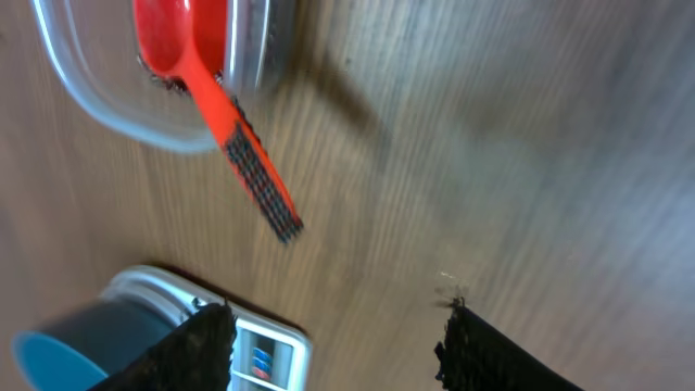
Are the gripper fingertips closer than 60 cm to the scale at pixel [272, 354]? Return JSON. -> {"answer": true}
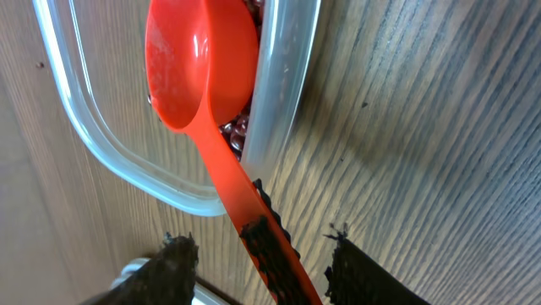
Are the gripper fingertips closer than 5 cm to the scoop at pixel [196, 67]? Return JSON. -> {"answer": false}
